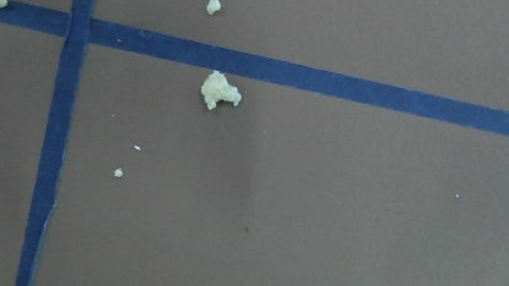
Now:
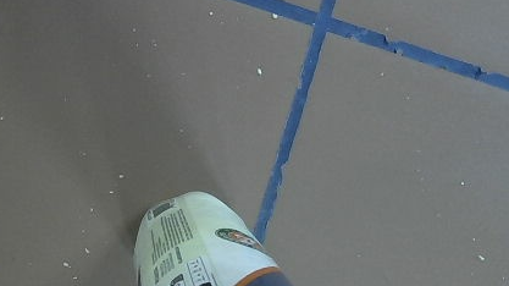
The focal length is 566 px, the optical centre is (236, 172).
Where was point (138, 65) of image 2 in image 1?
out of view
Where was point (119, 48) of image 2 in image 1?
out of view
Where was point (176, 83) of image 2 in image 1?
out of view
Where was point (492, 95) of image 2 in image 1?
out of view
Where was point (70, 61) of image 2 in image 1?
out of view
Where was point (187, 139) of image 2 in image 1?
out of view
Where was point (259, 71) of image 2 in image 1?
out of view
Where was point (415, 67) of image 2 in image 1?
out of view
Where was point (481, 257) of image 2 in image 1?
out of view
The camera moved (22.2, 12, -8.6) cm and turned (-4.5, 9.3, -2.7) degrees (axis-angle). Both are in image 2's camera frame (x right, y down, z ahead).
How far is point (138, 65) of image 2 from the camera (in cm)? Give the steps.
In image 1: out of view, so can't triangulate
Estimated depth ≈ 36.8 cm
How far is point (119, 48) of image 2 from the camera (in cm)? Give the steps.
In image 1: out of view, so can't triangulate
Estimated depth ≈ 36.4 cm
